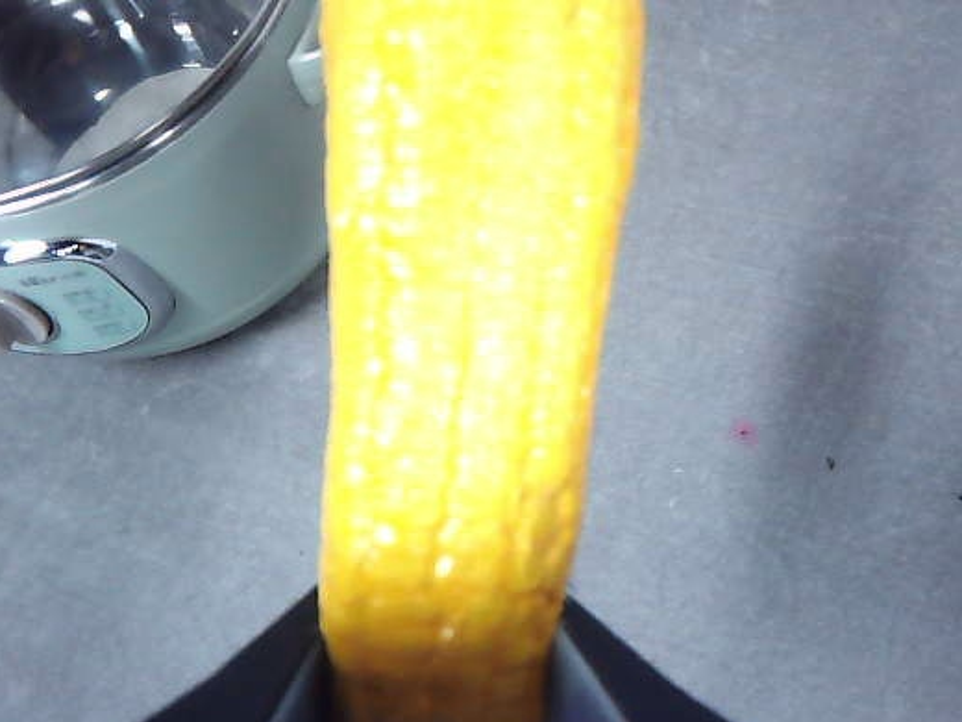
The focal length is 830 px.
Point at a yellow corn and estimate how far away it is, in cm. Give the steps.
Location: (468, 332)
Opposite edges: (330, 422), (591, 423)
Size in the image = √((591 - 330)² + (423 - 422)²) = 261 px
Actual size ≈ 3.1 cm
Depth = focal length × actual size / size in the image = 830 × 3.1 / 261 = 9.9 cm
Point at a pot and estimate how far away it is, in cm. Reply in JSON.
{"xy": [211, 260], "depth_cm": 35.0}
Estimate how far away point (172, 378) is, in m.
0.418
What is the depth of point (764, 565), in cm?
34.8
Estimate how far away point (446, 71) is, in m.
0.085
